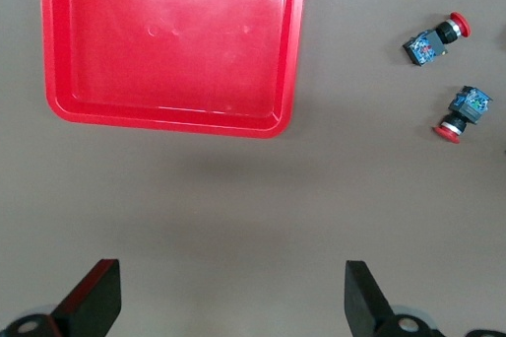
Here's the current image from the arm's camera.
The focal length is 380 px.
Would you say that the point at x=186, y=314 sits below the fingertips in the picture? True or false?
True.
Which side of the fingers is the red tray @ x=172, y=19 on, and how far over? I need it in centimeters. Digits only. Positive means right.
-10.5
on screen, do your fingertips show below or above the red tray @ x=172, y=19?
Below.
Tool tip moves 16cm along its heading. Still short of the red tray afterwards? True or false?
True.
